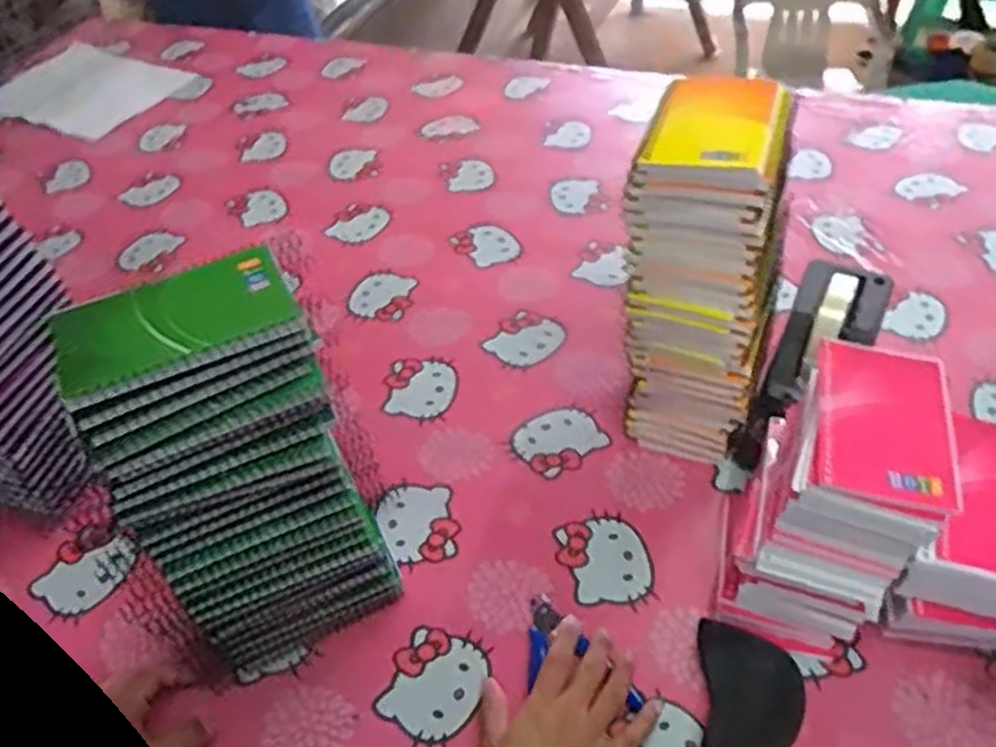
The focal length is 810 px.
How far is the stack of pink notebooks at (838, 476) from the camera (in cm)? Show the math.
Edge pixels: (924, 357), (777, 635)
Real size ~ 22.8 cm
Size in the image = sqrt((924 - 777)**2 + (635 - 357)**2) = 314 px
Distance from the camera = focal length * real size / size in the image = 810 * 22.8 / 314 = 58.8 cm
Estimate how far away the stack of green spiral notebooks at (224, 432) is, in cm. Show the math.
Edge pixels: (150, 281), (282, 656)
Real size ~ 27.4 cm
Size in the image = sqrt((282 - 150)**2 + (656 - 281)**2) = 398 px
Distance from the camera = focal length * real size / size in the image = 810 * 27.4 / 398 = 55.8 cm
